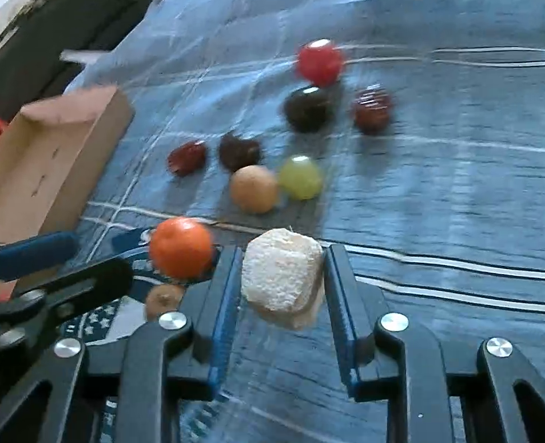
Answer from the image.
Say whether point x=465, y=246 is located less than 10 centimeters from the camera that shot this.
No.
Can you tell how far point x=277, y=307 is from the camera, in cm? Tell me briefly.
11 centimeters, roughly.
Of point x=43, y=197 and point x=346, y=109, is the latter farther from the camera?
No.
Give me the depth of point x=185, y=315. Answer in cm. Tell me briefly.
8 centimeters.
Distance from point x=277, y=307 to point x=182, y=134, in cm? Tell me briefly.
19 centimeters or so.
